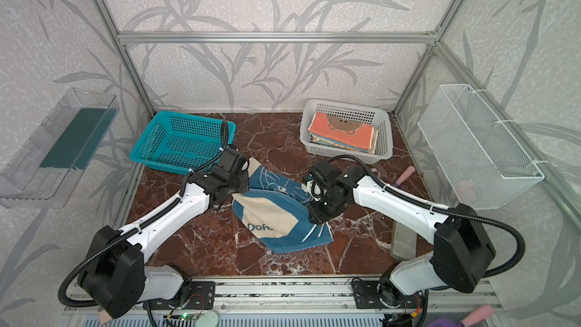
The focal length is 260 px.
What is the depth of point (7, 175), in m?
0.58
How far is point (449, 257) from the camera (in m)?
0.44
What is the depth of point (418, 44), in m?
1.02
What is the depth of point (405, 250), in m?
0.81
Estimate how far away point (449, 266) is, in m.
0.45
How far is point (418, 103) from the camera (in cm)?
114.8
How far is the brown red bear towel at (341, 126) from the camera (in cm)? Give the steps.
Actual size: about 27.9 cm
Opposite edges: (309, 116), (373, 137)
Apparent size = sqrt((373 - 309)^2 + (137 - 116)^2) = 67 px
Distance from the camera = focal length * actual size / apparent size = 260 * 27.9 / 67 = 108.3 cm
